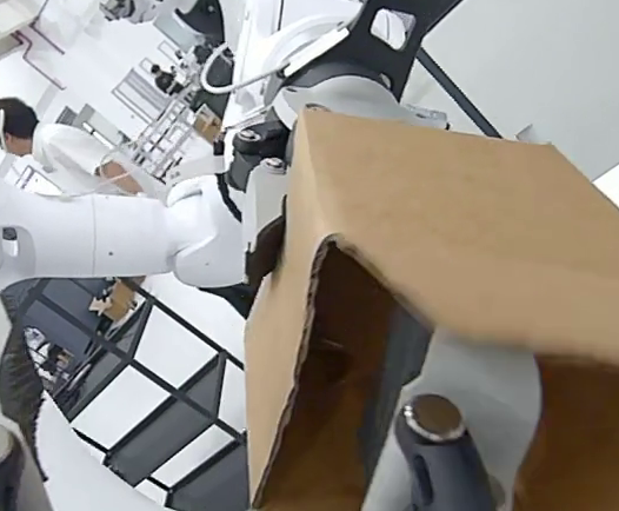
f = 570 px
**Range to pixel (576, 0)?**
906 mm

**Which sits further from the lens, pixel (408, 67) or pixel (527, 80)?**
pixel (527, 80)

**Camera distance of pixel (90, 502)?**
419 mm

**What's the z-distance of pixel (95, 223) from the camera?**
568 mm

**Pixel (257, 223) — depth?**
188 mm

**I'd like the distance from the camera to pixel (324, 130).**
155 mm

